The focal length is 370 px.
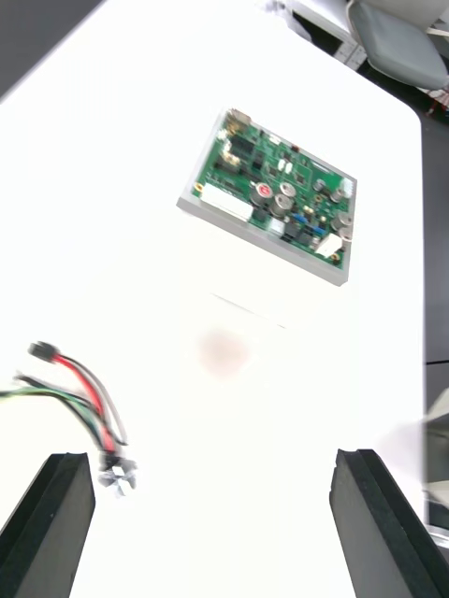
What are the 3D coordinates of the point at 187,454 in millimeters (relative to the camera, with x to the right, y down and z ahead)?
(-36, 167, 388)

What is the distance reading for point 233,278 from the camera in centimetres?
47.1

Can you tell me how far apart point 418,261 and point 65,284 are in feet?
1.991

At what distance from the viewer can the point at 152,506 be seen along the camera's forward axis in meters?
0.355

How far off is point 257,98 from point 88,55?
0.992 ft

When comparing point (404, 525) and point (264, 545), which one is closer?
point (404, 525)

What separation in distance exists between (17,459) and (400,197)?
2.532 ft

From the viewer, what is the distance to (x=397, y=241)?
67.9 cm

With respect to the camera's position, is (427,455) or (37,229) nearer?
(37,229)

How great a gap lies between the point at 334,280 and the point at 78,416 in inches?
11.46

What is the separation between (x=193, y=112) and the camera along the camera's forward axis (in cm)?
60.6

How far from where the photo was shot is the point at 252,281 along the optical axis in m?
0.461

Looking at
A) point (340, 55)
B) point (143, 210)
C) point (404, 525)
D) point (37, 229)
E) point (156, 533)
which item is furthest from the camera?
point (340, 55)

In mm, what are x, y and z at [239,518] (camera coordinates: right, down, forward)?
(19, 232, 382)

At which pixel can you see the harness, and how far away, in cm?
[80, 406], 36.5 cm

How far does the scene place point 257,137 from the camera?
0.419 m

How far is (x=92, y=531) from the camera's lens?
32.9cm

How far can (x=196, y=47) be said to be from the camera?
0.684 metres
